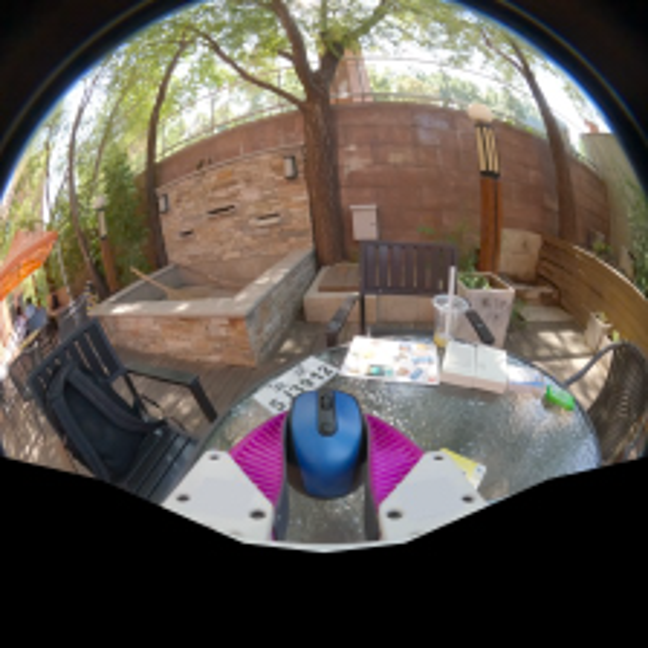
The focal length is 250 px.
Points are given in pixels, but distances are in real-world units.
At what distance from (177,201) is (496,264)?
429.8cm

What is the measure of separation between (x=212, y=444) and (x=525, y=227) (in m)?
4.068

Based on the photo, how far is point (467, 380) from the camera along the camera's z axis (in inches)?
17.09

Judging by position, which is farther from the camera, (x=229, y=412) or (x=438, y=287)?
(x=438, y=287)

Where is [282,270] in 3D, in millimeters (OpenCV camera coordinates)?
(-406, -505, 2370)

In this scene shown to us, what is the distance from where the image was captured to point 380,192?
9.424ft

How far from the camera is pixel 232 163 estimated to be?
275.2 cm

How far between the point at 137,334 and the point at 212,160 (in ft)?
9.013

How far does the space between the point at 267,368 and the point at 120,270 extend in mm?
3627

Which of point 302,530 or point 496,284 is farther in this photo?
point 496,284

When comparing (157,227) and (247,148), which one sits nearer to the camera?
(247,148)

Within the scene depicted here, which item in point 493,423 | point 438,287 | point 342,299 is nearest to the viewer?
point 493,423

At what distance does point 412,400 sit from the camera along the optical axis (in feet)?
1.418

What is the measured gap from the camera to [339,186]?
2.932 m

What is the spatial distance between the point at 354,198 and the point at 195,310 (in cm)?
239.5

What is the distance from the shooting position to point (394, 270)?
1143 millimetres

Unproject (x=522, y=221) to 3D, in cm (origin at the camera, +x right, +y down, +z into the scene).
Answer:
(280.4, -144.5, 250.4)

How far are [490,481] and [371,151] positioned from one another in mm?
3394

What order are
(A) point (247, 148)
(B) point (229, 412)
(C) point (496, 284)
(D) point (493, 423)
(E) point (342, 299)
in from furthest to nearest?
(A) point (247, 148) > (E) point (342, 299) > (C) point (496, 284) > (B) point (229, 412) > (D) point (493, 423)

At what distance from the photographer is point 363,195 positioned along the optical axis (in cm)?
293.4

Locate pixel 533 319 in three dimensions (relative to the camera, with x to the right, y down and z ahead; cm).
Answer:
(220.7, -3.7, 196.7)

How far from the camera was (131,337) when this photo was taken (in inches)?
80.66

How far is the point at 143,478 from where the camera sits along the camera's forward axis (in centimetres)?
53.3
